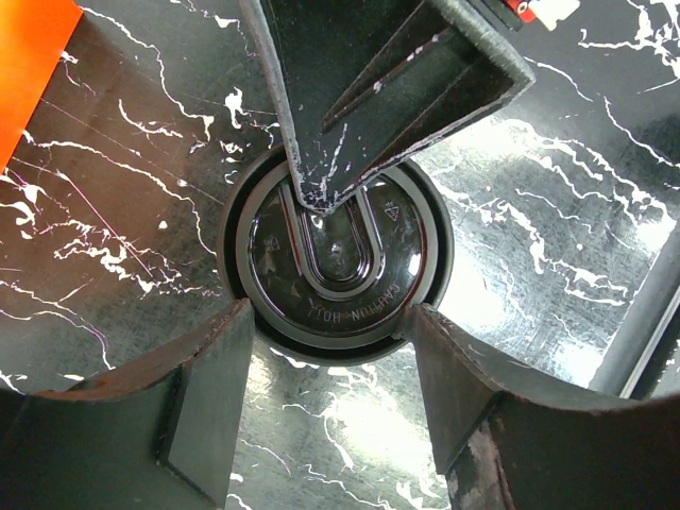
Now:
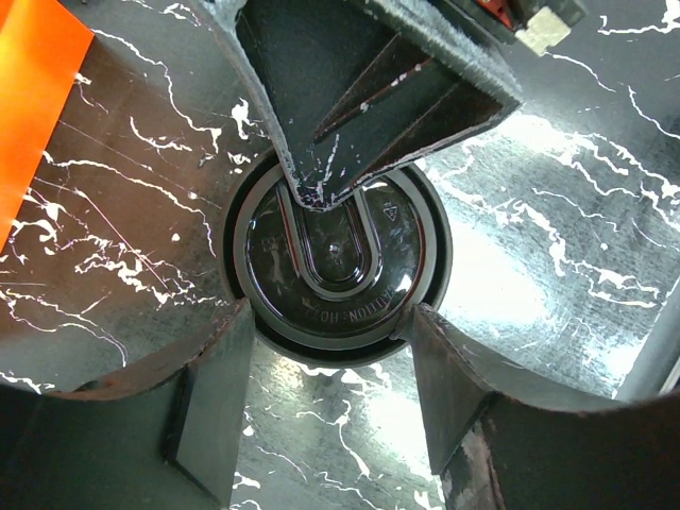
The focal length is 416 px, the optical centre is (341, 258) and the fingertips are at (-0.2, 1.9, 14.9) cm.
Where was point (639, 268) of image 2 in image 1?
[610, 268]
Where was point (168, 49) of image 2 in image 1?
[161, 32]
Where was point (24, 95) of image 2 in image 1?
[6, 70]
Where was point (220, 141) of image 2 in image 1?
[212, 129]
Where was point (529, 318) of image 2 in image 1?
[510, 313]
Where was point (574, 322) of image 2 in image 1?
[551, 318]
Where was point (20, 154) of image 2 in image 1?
[1, 132]
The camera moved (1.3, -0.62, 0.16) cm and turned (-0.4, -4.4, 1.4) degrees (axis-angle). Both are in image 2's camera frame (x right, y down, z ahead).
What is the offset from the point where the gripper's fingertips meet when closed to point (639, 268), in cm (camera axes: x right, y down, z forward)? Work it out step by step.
Match in image 1: (610, 268)
Lens distortion: small
With the camera's turn undone = (610, 268) rotated by (0.4, 4.4, -1.4) degrees = (658, 258)
Shift in x = 658 - 639 = 19 px
Pixels from centre = 658 - 341 = 317 px
Depth = (focal length * move right - pixels from centre * move ahead) / shift = (416 * 1.3 - 317 * 0.16) / 19 = (540.8 - 50.72) / 19 = 490.08 / 19 = 25.8 cm
Right of the camera ~ 18.7 cm
Down from the camera ~ 0.6 cm
Offset = (right, down, depth) - fingertips = (18.7, 0.6, 25.8) - (-0.2, 1.9, 14.9) = (18.9, -1.3, 10.9) cm
Between the fingers? no
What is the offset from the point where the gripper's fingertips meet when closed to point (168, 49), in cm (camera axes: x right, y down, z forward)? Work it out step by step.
Match in image 1: (161, 32)
Lens distortion: small
With the camera's turn undone = (161, 32) rotated by (0.4, 4.4, -1.4) degrees = (192, 39)
Shift in x = 192 - 168 = 24 px
Pixels from centre = 192 - 341 = -149 px
Depth = (focal length * move right - pixels from centre * move ahead) / shift = (416 * 1.3 - (-149) * 0.16) / 24 = (540.8 - (-23.84)) / 24 = 564.64 / 24 = 23.5 cm
Right of the camera ~ -9.9 cm
Down from the camera ~ -12.0 cm
Offset = (right, down, depth) - fingertips = (-9.9, -12.0, 23.5) - (-0.2, 1.9, 14.9) = (-9.7, -13.9, 8.6) cm
Between the fingers? no
